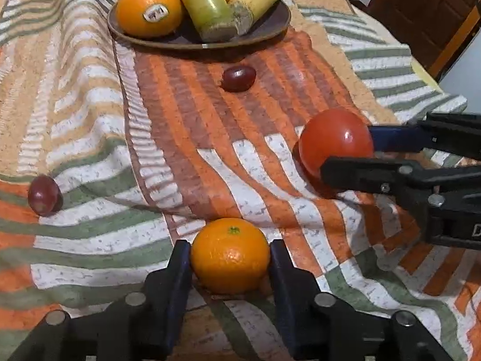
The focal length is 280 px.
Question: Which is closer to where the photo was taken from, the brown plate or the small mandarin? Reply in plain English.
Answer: For the brown plate versus the small mandarin, closer to the camera is the small mandarin.

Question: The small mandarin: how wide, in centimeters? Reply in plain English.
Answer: The real width of the small mandarin is roughly 3.1 cm.

